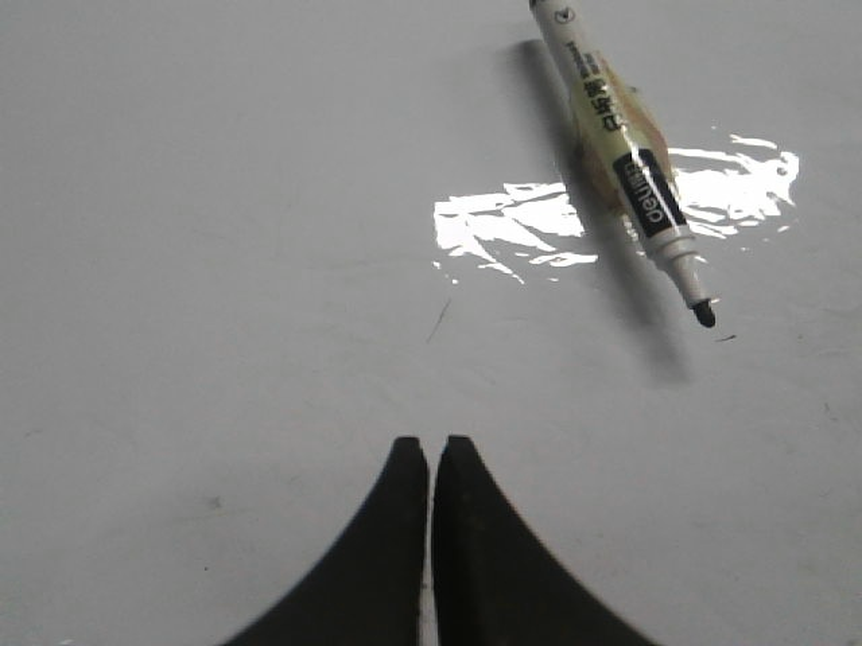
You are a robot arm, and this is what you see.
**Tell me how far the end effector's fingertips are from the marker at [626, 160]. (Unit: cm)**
About 13.5 centimeters.

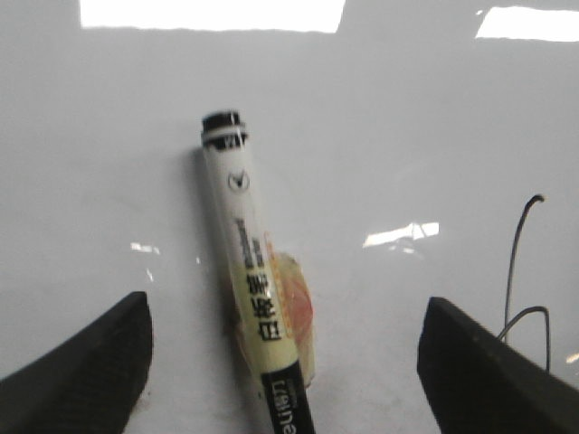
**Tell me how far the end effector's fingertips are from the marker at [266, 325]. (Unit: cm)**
About 2.5 centimeters.

